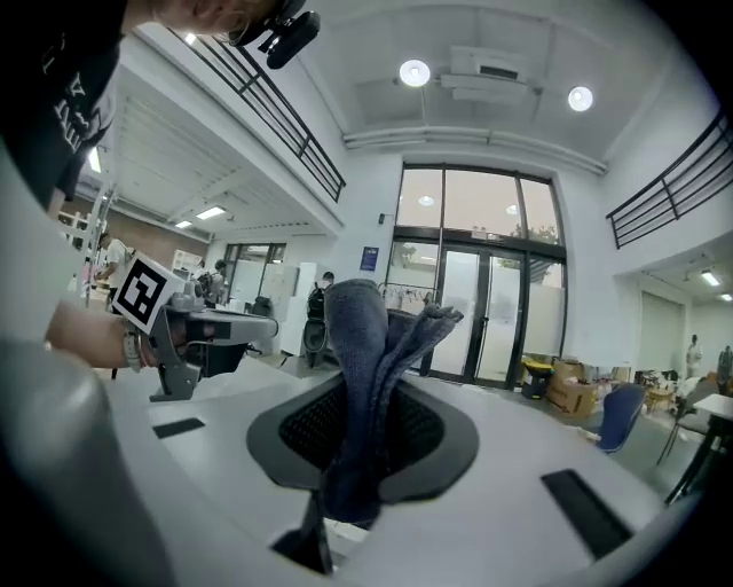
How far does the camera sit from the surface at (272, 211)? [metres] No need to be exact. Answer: 3.16m
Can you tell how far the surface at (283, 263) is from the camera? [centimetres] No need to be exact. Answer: 378cm
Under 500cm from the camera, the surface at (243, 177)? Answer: Yep
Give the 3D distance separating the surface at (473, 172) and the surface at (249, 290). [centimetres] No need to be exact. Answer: 611cm
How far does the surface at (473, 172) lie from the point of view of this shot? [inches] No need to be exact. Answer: 114in
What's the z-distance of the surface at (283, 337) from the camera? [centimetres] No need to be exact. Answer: 290cm
